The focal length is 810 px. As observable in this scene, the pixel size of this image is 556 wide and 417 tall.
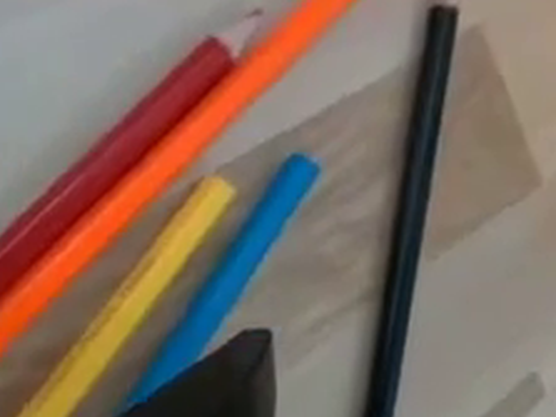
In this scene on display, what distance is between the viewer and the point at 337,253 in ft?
0.61

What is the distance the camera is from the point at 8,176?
154mm

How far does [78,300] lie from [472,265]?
98mm

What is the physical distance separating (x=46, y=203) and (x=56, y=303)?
19 mm

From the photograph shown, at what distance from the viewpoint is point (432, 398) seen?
0.650 ft

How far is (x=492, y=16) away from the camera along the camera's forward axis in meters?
0.20

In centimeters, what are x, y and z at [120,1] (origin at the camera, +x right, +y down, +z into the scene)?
(-3.0, -4.1, 16.3)

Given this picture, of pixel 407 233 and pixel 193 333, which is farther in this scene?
pixel 407 233

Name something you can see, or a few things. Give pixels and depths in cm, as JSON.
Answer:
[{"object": "black pencil", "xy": [397, 265], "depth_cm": 18.9}]

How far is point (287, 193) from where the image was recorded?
0.571 ft

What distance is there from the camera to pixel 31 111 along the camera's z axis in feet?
0.51

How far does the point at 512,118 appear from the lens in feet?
0.68

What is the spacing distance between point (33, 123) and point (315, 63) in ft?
0.20

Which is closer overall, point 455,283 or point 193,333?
point 193,333

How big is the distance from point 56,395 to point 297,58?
0.279 ft

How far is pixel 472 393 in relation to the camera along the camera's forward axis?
0.667ft

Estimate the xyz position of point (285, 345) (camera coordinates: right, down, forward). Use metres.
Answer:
(0.002, 0.031, 0.180)
